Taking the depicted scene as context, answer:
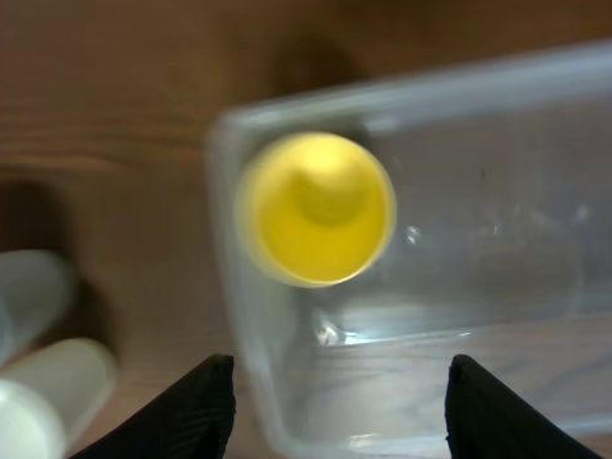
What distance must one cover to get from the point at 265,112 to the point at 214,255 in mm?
113

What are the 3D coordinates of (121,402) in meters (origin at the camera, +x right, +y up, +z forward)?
(-0.152, -0.143, 0.352)

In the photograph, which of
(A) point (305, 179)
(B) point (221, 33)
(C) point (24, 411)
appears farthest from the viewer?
(B) point (221, 33)

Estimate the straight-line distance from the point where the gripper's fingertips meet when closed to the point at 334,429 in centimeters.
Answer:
27.2

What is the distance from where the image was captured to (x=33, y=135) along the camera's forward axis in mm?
321

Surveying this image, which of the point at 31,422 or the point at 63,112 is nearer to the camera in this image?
the point at 31,422

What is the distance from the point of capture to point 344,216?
0.24 meters

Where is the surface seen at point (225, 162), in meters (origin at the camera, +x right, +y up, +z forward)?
(-0.058, 0.049, 0.307)

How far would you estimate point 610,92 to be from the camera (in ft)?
0.87

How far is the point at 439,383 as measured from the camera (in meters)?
0.32

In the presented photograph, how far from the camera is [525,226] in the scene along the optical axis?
0.942ft

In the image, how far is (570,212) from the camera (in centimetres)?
28.2

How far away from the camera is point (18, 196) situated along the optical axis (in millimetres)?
331

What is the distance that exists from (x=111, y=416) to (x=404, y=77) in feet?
1.17

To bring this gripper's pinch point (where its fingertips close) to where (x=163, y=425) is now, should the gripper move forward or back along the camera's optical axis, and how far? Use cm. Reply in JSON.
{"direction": "back", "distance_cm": 2.8}

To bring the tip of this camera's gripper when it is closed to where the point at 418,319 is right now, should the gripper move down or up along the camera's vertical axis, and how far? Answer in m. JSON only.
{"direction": "down", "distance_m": 0.034}

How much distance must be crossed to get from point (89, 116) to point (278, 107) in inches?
5.53

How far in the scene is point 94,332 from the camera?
13.55 inches

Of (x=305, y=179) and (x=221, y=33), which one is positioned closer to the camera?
(x=305, y=179)

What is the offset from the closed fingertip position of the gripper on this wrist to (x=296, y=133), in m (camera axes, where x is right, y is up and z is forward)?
(-0.012, 0.102, 0.201)

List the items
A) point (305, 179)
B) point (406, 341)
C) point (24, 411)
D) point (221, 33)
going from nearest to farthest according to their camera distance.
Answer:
point (305, 179) → point (24, 411) → point (221, 33) → point (406, 341)

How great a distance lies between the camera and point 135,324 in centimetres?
33.9

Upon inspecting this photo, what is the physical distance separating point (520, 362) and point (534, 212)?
117 millimetres

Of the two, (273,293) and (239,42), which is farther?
(273,293)

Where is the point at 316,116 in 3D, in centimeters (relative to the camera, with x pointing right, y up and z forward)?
(0.8, 8.0, 29.3)

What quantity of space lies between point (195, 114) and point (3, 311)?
0.17 m

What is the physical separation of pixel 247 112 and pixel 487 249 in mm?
199
